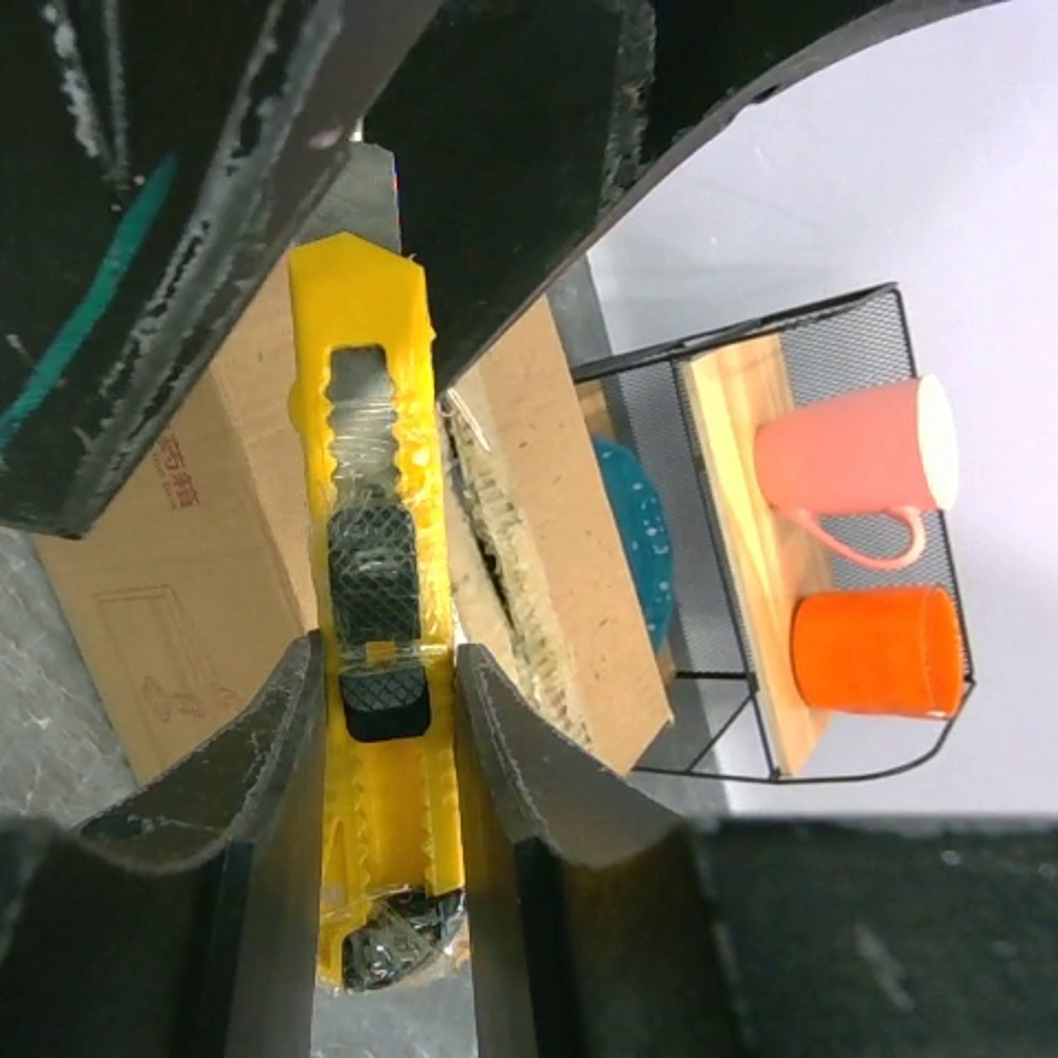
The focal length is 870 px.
(1) Rotate this image 180 degrees: would the orange mug at pixel (871, 651) then appear lower than the pink mug at pixel (865, 450)?
Solution: No
(2) If you counted objects on each side of the photo's vertical midline, which side's count, left or right, would leave out the pink mug at pixel (865, 450)?
Solution: Left
(3) Which side of the image centre has room free of the pink mug at pixel (865, 450), left or right?
Solution: Left
